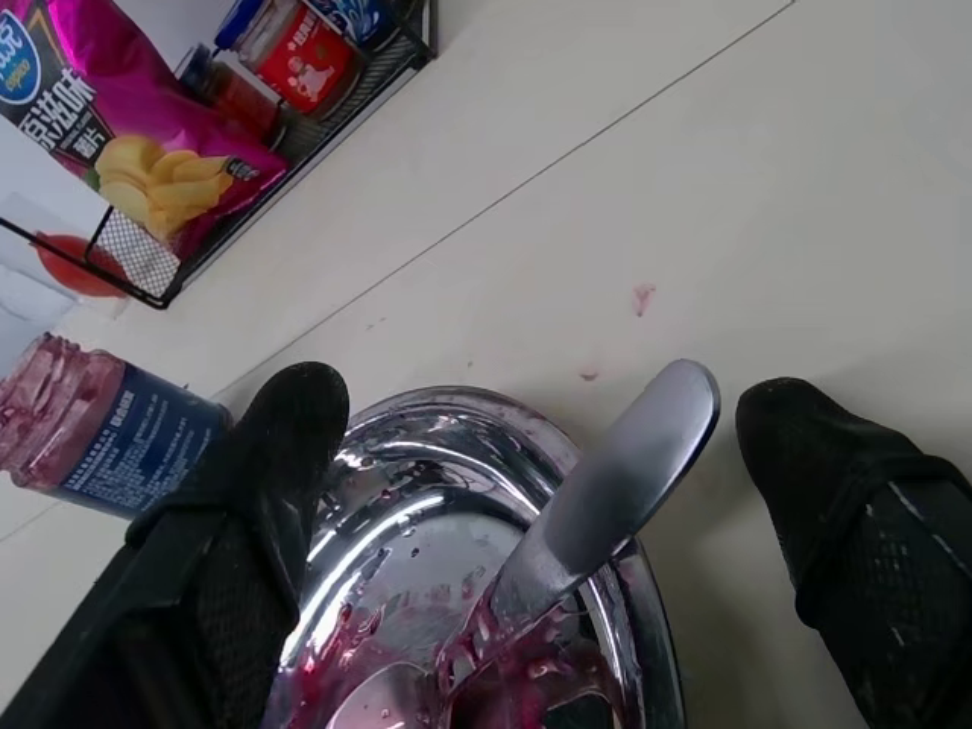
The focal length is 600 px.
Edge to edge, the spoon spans 12 millimeters.
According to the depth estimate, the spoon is 77 millimeters from the camera.
